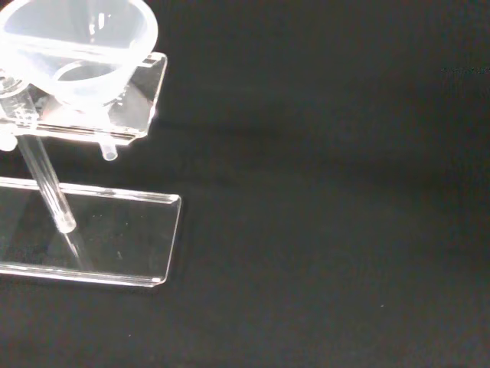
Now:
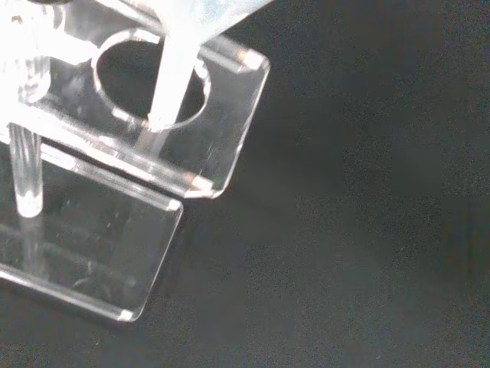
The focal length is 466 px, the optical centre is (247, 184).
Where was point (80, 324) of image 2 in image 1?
[121, 296]
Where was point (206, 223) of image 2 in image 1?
[203, 202]
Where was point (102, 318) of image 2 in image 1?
[137, 288]
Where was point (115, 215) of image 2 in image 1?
[131, 214]
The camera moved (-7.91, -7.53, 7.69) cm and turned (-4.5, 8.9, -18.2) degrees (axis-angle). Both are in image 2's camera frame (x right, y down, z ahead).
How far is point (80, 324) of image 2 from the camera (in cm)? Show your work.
In image 1: (121, 296)
Lens distortion: small
Without the rotation = (121, 296) rotated by (4.5, -8.9, 18.2) degrees = (18, 206)
Disparity in y = 206 − 324 = -118 px
Pixels from centre = 206 − 184 = 22 px
Depth = (focal length × move down − pixels from centre × move ahead) ÷ disparity = (466 × (-7.53) − 22 × 7.69) ÷ (-118) = (-3508.98 − 169.18) ÷ (-118) = -3678.16 ÷ (-118) = 31.2 cm
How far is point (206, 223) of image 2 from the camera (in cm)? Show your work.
In image 1: (203, 202)
Lens distortion: small
Without the rotation = (203, 202) rotated by (4.5, -8.9, 18.2) degrees = (132, 139)
Disparity in y = 139 − 223 = -84 px
Pixels from centre = 139 − 184 = -45 px
Depth = (focal length × move down − pixels from centre × move ahead) ÷ disparity = (466 × (-7.53) − (-45) × 7.69) ÷ (-84) = (-3508.98 − (-346.05)) ÷ (-84) = -3162.93 ÷ (-84) = 37.7 cm
